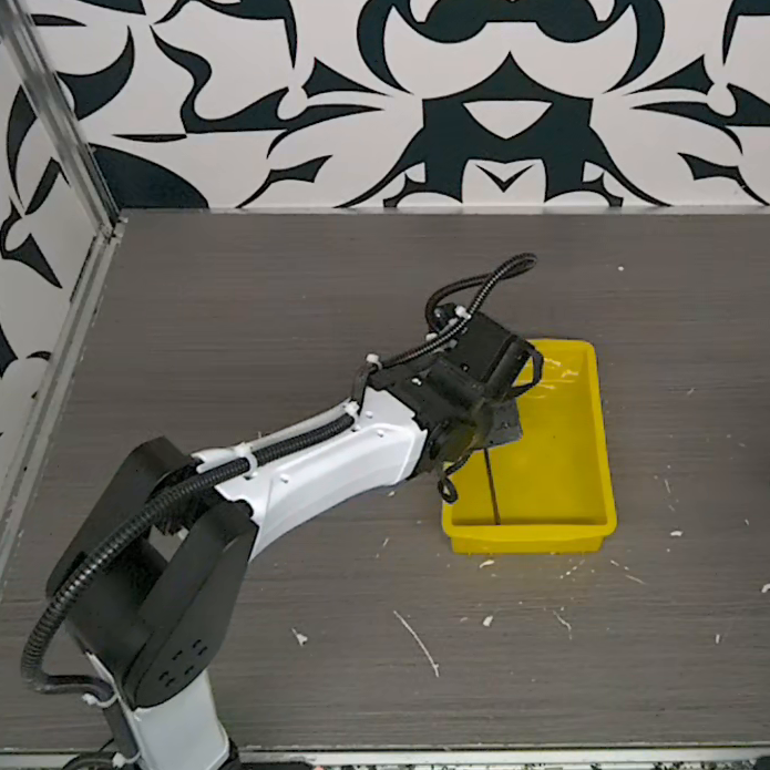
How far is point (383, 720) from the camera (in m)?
0.808
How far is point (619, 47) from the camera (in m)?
1.079
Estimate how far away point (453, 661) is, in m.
0.838
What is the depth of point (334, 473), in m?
0.548
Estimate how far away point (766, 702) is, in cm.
81.8
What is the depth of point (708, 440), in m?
1.001
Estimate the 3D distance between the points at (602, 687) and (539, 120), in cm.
71.6
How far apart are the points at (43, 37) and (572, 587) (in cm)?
91.9
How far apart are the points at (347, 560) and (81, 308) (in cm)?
57.4
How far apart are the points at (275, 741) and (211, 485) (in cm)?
43.4
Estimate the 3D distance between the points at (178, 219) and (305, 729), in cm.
74.9
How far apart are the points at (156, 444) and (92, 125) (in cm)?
80.9
